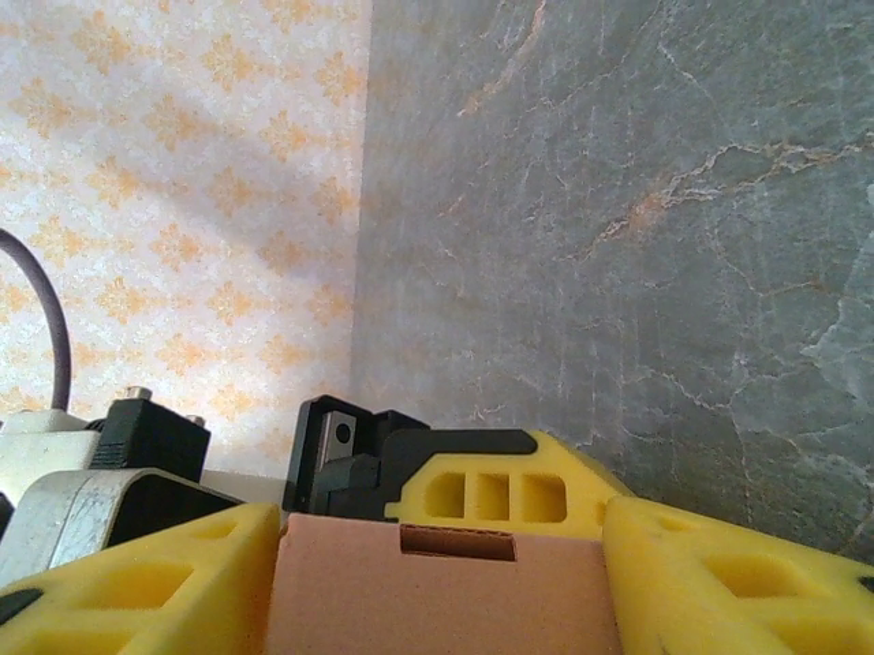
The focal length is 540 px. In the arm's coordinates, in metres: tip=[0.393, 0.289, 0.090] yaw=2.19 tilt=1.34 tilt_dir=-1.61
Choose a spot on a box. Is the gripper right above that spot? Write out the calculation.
Box: pixel (374, 587)
Where the gripper would land: (761, 504)
Offset right in the image ~ 0.010 m (as if seen from straight overhead; perspective puts the point's pixel left of the landing spot)
Offset up in the image ~ -0.006 m
Image right, in the arm's axes = (cos(yaw), sin(yaw)) = (cos(2.19), sin(2.19)) = (-0.580, 0.814)
Image up, in the arm's axes = (-sin(yaw), cos(yaw)) = (-0.814, -0.580)
Move = offset right * image right + offset up * image up = 0.010 * (-0.580, 0.814) + (-0.006) * (-0.814, -0.580) = (-0.001, 0.012) m
Goal = tip + move = (0.393, 0.289) + (-0.001, 0.012) = (0.392, 0.301) m
Distance to move = sqrt((-0.001)**2 + 0.012**2) = 0.012 m
Lined up (within 0.02 m)? 0.012 < 0.02, so yes
